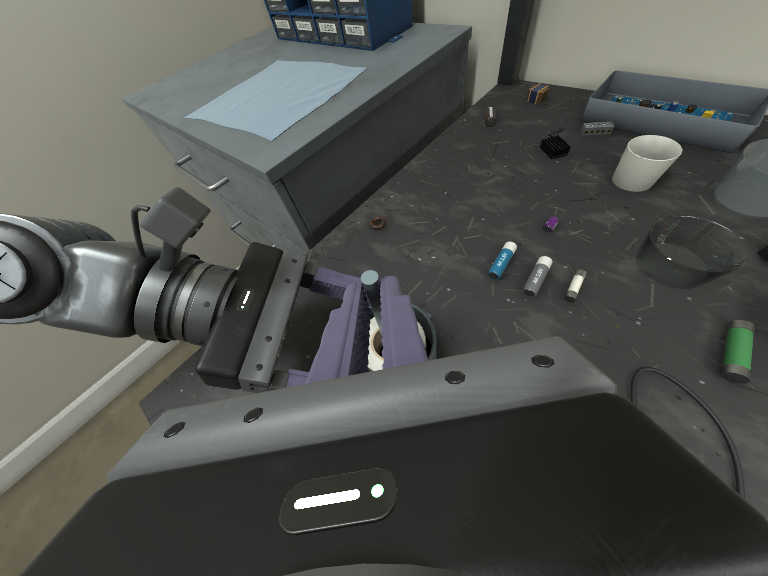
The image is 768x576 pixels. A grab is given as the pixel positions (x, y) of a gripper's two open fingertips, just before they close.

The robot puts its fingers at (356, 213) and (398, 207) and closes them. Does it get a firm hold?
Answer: No

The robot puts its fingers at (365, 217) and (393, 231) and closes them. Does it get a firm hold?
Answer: Yes

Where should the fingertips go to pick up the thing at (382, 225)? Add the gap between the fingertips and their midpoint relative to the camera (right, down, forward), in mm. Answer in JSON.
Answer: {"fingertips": [[361, 228], [393, 221]], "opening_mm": 45, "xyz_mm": [-9, -88, 388]}

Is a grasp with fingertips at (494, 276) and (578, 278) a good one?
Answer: No

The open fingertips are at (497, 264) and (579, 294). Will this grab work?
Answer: No

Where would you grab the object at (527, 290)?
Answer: [[519, 272], [553, 285]]

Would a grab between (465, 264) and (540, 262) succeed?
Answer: No

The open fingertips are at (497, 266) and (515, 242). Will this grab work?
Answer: No

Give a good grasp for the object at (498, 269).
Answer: [[487, 257], [517, 269]]

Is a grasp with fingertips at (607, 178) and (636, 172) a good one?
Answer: Yes

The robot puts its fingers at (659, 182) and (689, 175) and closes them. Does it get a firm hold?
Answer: No

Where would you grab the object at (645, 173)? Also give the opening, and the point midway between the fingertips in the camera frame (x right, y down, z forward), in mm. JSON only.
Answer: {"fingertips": [[603, 176], [671, 183]], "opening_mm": 69, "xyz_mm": [311, -133, 343]}

